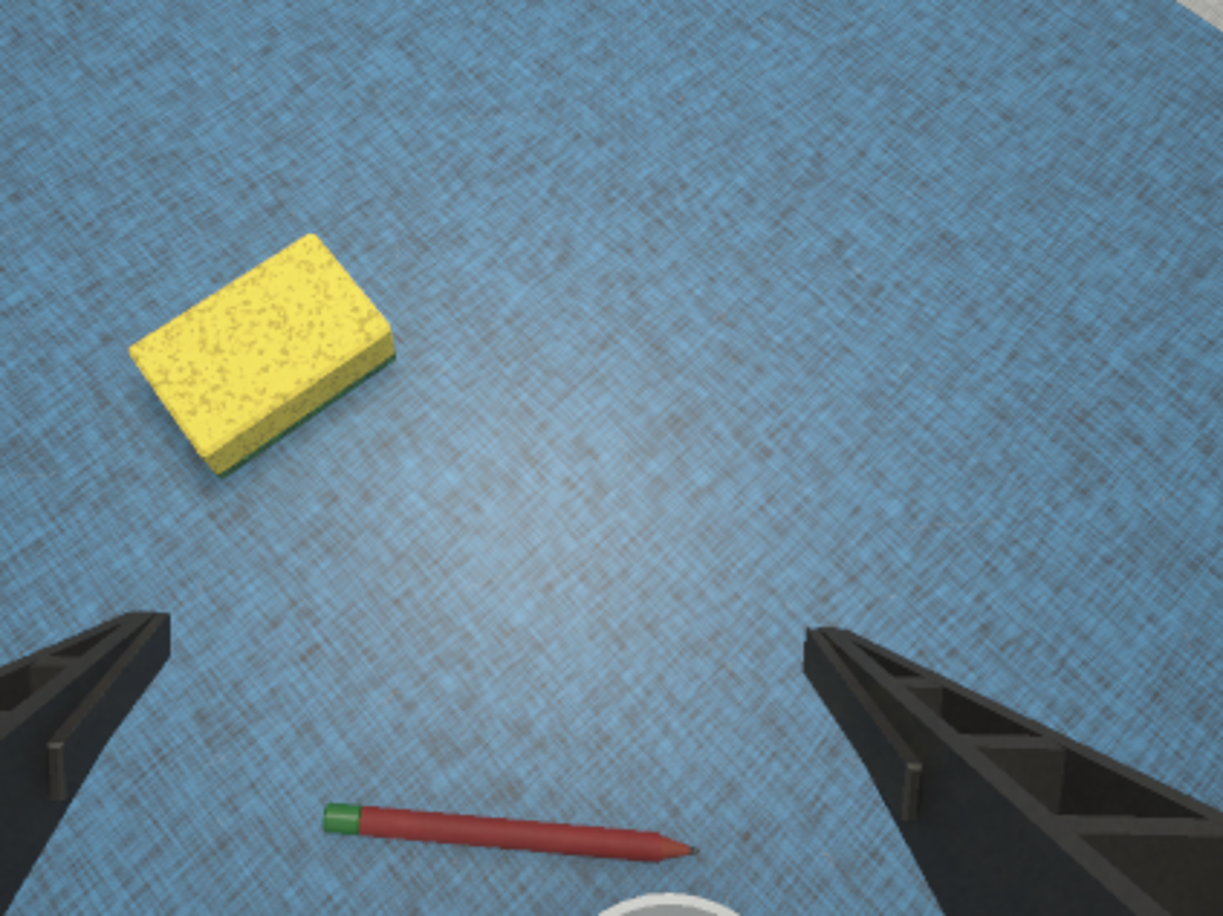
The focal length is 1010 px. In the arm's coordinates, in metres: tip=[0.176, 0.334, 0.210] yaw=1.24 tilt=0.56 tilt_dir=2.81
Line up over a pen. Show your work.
Pen: at (501, 833)
Where the gripper would land: (483, 749)
Gap right in the picture ≈ 0.008 m
Gap up in the picture ≈ -0.028 m
Picture right, in the arm's axes = (cos(yaw), sin(yaw)) = (cos(1.24), sin(1.24)) = (0.325, 0.946)
Picture up, in the arm's axes = (-sin(yaw), cos(yaw)) = (-0.946, 0.325)
Move = gap right · picture right + gap up · picture up = 0.008 · (0.325, 0.946) + (-0.028) · (-0.946, 0.325) = (0.029, -0.002) m
Target = tip + move = (0.176, 0.334) + (0.029, -0.002) = (0.205, 0.332) m
Length of the move = √(0.029² + (-0.002)²) = 0.029 m
Lined up before moving (within 0.02 m)? 0.029 ≥ 0.02, so no
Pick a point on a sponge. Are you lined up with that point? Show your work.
Sponge: at (264, 353)
Where the gripper would land: (483, 749)
Gap right in the picture ≈ -0.091 m
Gap up in the picture ≈ 0.143 m
Picture right, in the arm's axes = (cos(yaw), sin(yaw)) = (cos(1.24), sin(1.24)) = (0.325, 0.946)
Picture up, in the arm's axes = (-sin(yaw), cos(yaw)) = (-0.946, 0.325)
Move = gap right · picture right + gap up · picture up = -0.091 · (0.325, 0.946) + 0.143 · (-0.946, 0.325) = (-0.165, -0.040) m
Target = tip + move = (0.176, 0.334) + (-0.165, -0.040) = (0.011, 0.294) m
Length of the move = √((-0.165)² + (-0.040)²) = 0.170 m
Lined up (within 0.02 m)? 0.170 ≥ 0.02, so no
